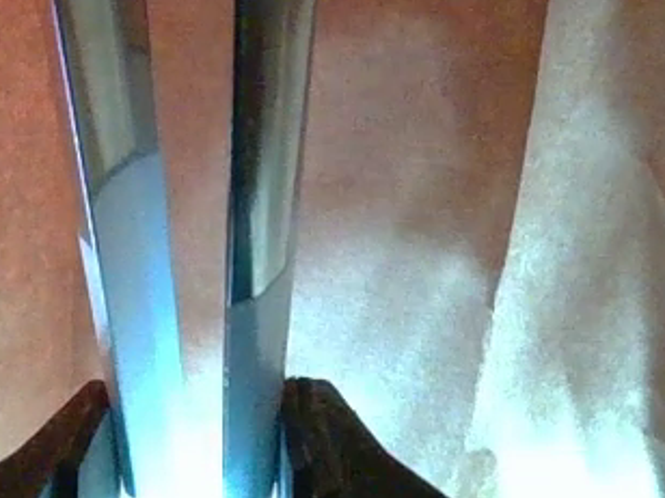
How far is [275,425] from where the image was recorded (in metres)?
0.131

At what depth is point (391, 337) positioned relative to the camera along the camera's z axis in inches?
10.68

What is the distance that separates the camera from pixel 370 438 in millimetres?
115

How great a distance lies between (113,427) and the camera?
0.126 meters
